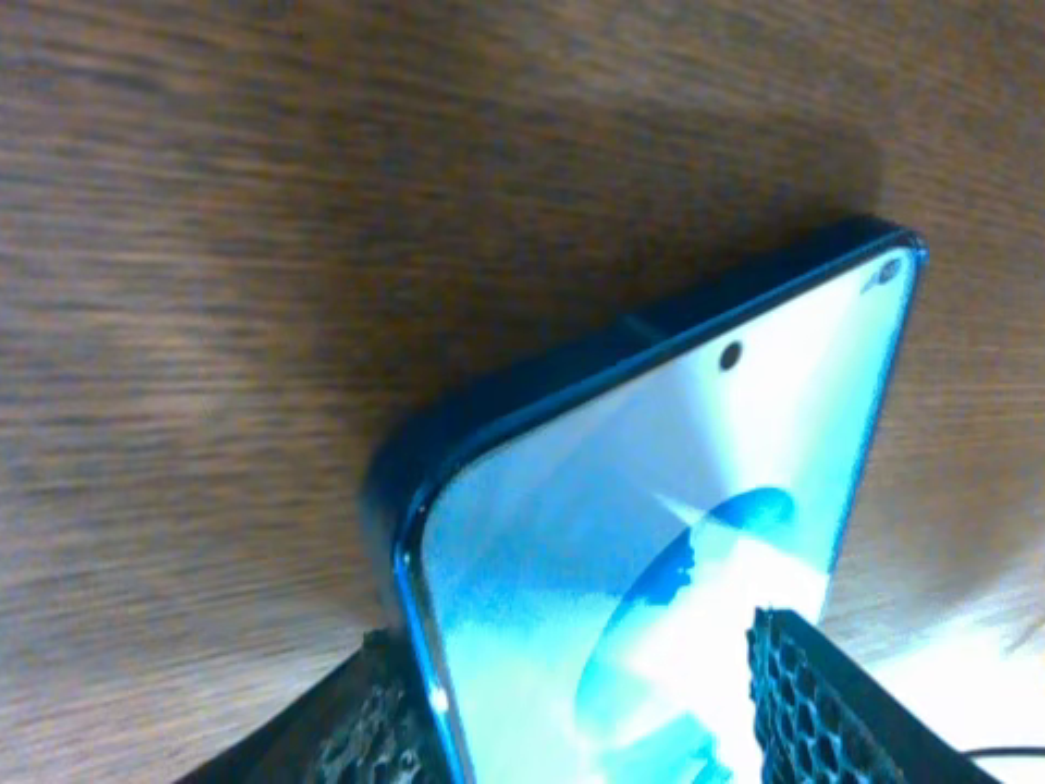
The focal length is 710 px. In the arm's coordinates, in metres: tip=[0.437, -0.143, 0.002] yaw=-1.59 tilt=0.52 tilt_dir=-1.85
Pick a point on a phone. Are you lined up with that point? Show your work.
Phone: pixel (608, 499)
Spot straight below the gripper: (610, 643)
Error right in the picture ≈ -0.001 m
Error up in the picture ≈ 0.028 m
Picture right, in the arm's axes = (cos(yaw), sin(yaw)) = (cos(-1.59), sin(-1.59)) = (-0.019, -1.000)
Picture up, in the arm's axes = (-sin(yaw), cos(yaw)) = (1.000, -0.019)
Move = error right * picture right + error up * picture up = -0.001 * (-0.019, -1.000) + 0.028 * (1.000, -0.019) = (0.028, 0.000) m
New position = tip + move = (0.437, -0.143) + (0.028, 0.000) = (0.465, -0.143) m
Distance to move = sqrt(0.028^2 + 0.000^2) = 0.028 m
Lined up (within 0.02 m)? 0.028 >= 0.02, so no
